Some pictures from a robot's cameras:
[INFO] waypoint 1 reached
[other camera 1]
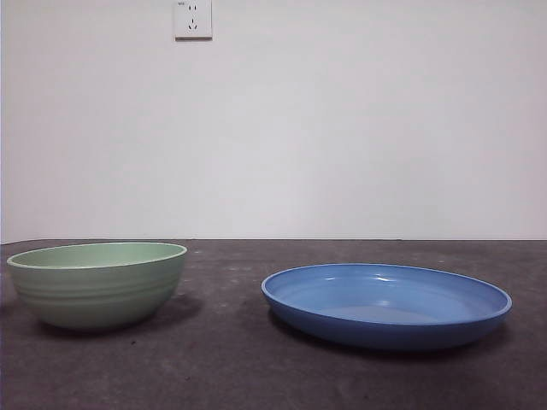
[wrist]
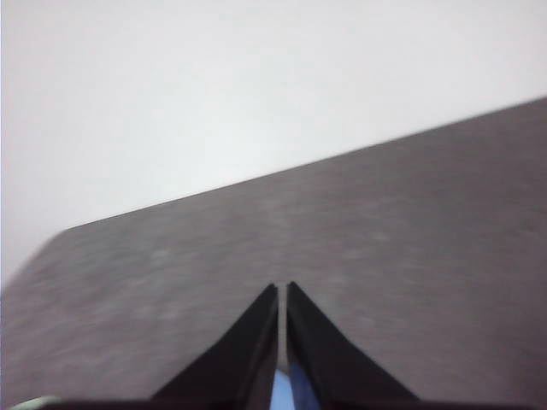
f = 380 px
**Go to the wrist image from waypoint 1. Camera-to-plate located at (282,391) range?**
38.3 cm

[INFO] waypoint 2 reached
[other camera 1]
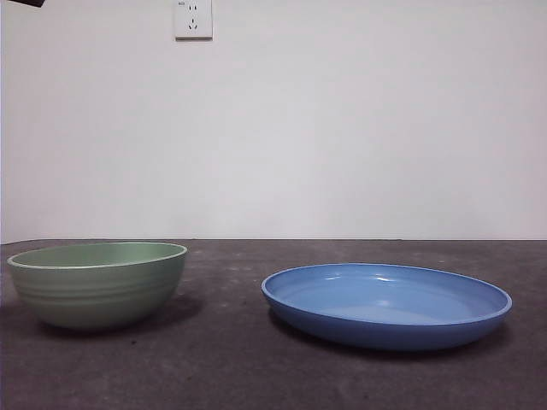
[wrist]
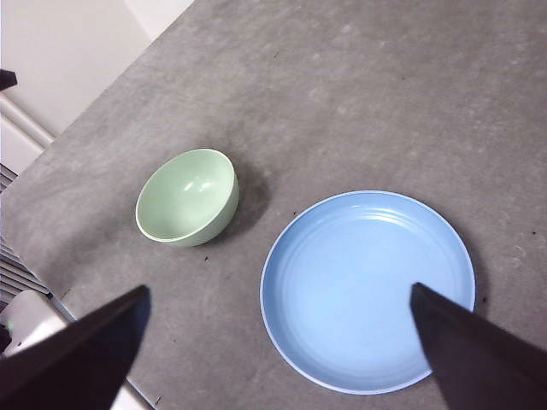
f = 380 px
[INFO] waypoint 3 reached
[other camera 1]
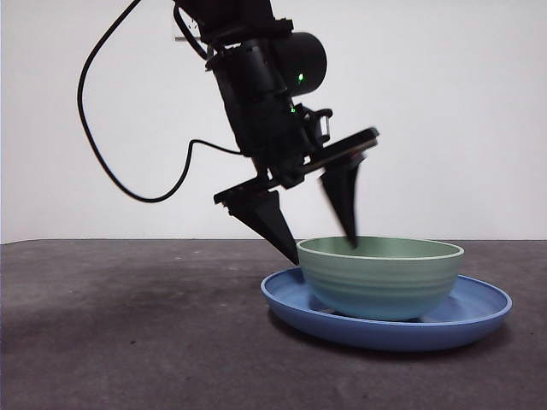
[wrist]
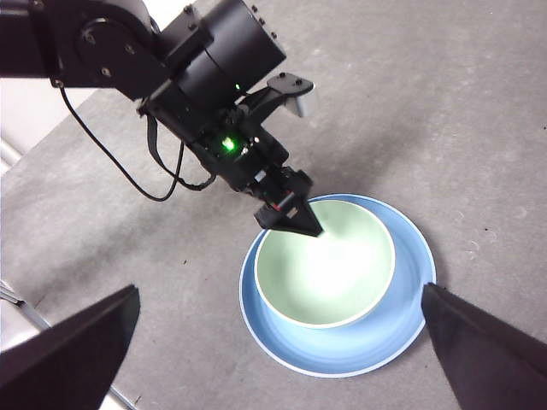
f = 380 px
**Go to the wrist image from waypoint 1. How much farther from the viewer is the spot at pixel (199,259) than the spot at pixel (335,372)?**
58.8 cm

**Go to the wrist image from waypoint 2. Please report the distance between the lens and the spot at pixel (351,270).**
39.5 cm

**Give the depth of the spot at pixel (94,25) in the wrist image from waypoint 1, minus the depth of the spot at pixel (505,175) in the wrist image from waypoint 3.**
25.5 cm

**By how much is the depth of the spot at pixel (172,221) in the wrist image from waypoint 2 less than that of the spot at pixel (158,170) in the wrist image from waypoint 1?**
32.7 cm

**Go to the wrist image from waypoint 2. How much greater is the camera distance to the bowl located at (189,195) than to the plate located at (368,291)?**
16.3 cm

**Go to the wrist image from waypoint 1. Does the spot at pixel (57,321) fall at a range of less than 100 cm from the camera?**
yes

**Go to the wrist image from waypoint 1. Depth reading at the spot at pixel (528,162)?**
54.5 cm

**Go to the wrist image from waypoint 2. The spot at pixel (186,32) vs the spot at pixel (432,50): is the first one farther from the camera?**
yes

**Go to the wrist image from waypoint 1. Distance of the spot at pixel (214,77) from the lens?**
71.5 cm

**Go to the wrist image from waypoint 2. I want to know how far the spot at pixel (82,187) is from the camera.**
64.0 cm

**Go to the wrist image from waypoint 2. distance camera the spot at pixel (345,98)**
54.1 cm

